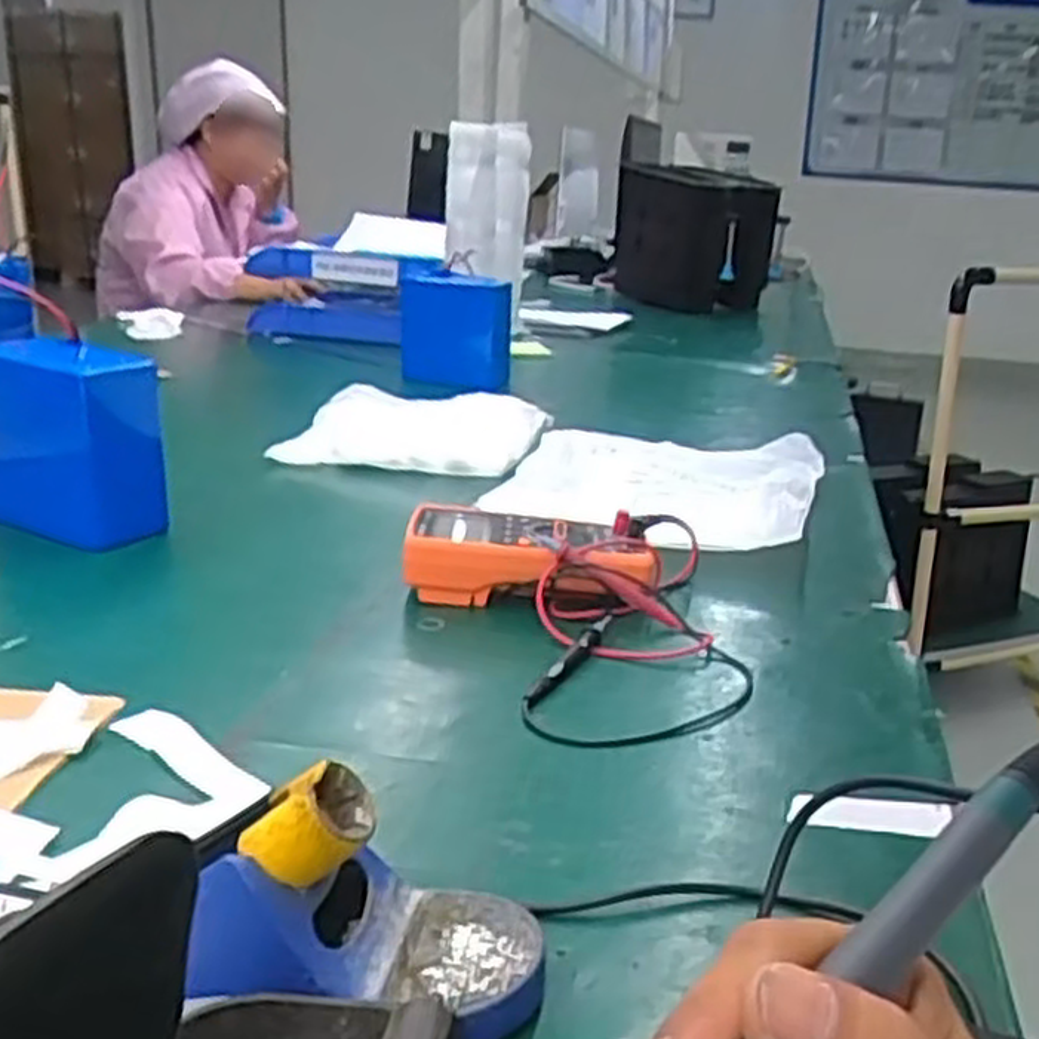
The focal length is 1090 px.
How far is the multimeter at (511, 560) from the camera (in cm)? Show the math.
Endpoints: (402, 547), (659, 579)
True size ≈ 19.6 cm
Size in the image = √((659 - 402)² + (579 - 547)²) = 259 px
Depth = focal length · true size / size in the image = 1090 · 19.6 / 259 = 82.5 cm
